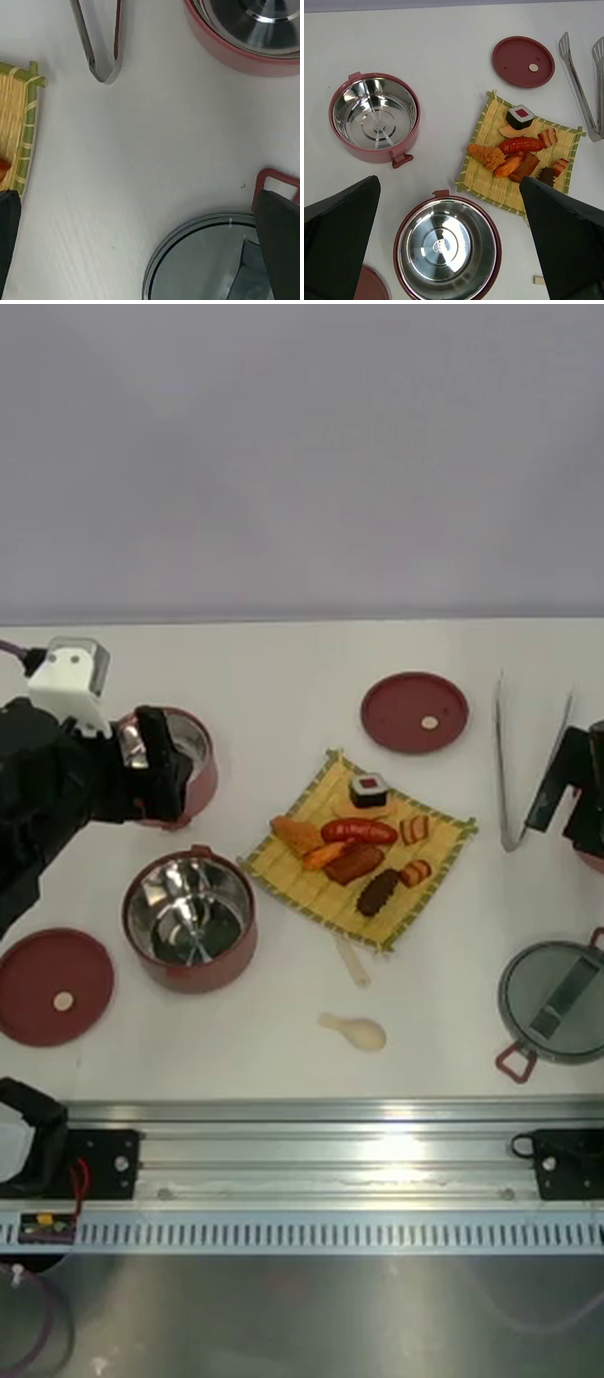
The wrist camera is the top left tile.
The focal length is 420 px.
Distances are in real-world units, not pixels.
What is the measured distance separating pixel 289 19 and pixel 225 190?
0.140 metres

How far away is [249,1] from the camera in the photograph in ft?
1.045

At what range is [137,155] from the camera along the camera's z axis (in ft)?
1.123

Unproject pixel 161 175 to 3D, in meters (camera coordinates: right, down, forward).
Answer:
(0.009, 0.021, 0.340)

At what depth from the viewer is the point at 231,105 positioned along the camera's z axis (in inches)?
12.99

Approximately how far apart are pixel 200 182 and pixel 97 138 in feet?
0.302

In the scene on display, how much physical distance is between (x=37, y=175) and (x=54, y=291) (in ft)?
0.335

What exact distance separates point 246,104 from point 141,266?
15.6cm

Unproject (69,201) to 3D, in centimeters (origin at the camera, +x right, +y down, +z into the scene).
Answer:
(-6.8, 4.4, 35.2)

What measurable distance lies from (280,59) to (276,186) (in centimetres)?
10.7

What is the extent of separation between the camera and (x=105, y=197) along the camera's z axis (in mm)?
348

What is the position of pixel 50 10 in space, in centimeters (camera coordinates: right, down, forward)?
(-8.4, -11.8, 34.7)

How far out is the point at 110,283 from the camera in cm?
35.0

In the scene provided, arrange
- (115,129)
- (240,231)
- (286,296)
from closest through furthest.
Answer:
(286,296)
(240,231)
(115,129)

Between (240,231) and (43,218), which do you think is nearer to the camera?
(240,231)

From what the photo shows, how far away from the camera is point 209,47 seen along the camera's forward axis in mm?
322

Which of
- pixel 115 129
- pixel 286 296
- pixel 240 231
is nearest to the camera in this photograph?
pixel 286 296

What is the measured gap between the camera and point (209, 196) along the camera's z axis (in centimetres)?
33.6

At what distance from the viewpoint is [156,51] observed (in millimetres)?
336

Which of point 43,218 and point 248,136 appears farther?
point 43,218

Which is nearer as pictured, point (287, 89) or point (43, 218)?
point (287, 89)

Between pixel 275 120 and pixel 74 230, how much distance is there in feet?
0.617

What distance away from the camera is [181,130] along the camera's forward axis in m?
0.336
